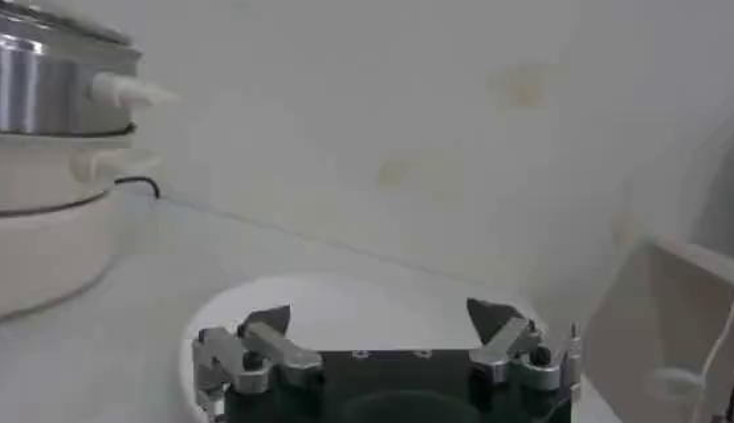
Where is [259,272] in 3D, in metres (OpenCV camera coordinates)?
(-0.133, 0.075, 0.530)

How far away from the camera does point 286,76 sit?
64.8cm

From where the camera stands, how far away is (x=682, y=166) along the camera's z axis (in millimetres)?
650

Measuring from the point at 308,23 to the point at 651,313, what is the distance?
2.332ft

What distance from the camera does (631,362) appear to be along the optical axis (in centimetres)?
73.1

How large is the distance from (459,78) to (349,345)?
1.381 feet

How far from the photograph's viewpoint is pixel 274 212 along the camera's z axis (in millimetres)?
698

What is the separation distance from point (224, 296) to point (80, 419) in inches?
5.74

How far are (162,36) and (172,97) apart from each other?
0.35 metres

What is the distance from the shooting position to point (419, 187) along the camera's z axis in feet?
2.22

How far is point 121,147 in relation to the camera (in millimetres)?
364

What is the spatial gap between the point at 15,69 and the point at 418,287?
1.655ft

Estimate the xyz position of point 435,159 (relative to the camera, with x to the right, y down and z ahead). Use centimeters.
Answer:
(10.4, -7.9, 66.5)

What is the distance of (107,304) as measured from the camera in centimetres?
38.5

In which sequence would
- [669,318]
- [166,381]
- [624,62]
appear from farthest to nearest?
[669,318] → [624,62] → [166,381]

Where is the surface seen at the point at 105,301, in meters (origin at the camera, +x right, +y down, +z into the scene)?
(-0.239, 0.082, 0.389)

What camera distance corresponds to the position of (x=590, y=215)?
2.214 ft

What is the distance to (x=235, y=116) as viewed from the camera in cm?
66.6

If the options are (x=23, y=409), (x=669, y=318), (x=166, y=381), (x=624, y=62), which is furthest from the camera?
(x=669, y=318)

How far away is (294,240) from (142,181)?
0.27 meters

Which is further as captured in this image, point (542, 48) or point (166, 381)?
point (542, 48)

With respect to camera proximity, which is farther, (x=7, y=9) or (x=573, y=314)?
(x=573, y=314)

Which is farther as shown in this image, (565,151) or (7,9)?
(565,151)
